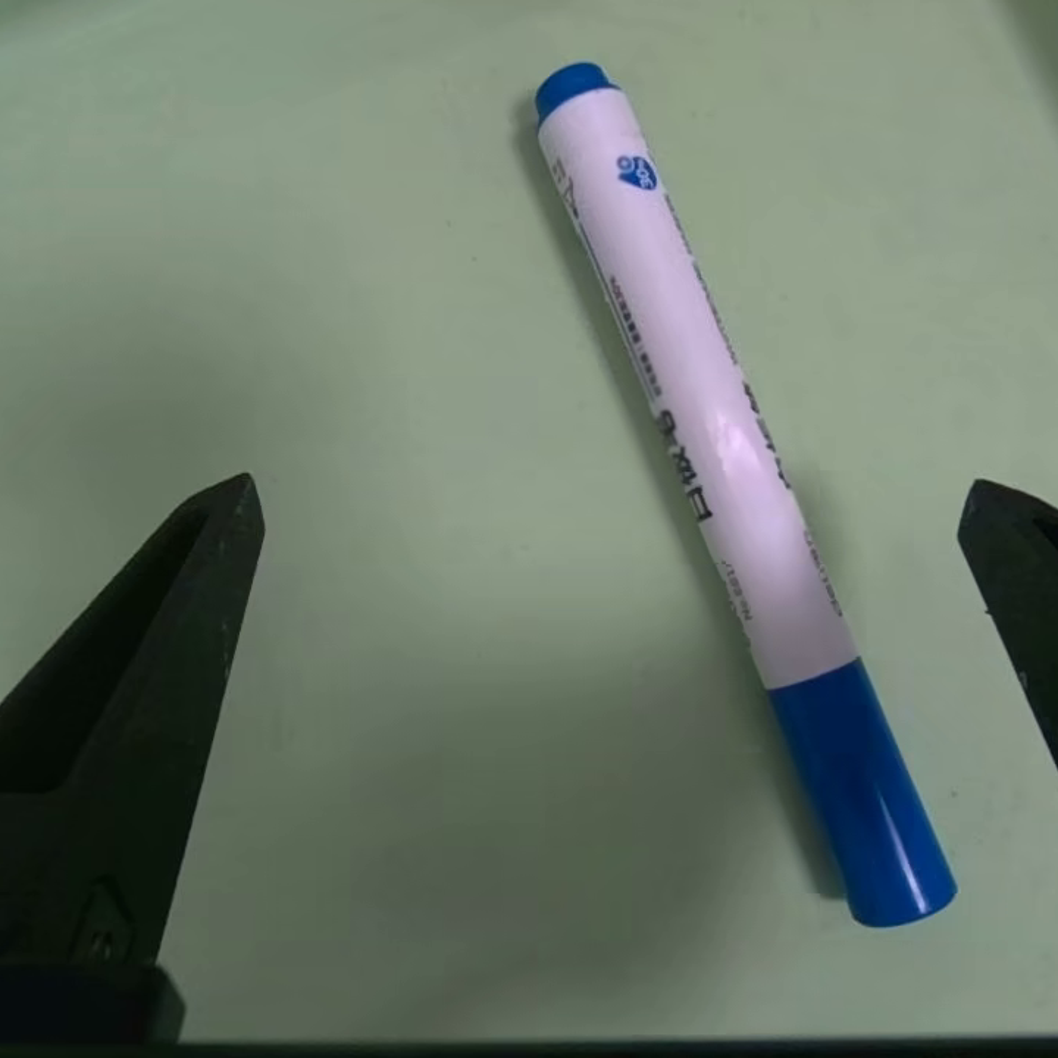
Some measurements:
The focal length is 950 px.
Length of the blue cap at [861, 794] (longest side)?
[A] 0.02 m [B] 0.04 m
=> [B]
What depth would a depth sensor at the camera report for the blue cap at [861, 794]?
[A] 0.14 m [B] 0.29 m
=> [A]
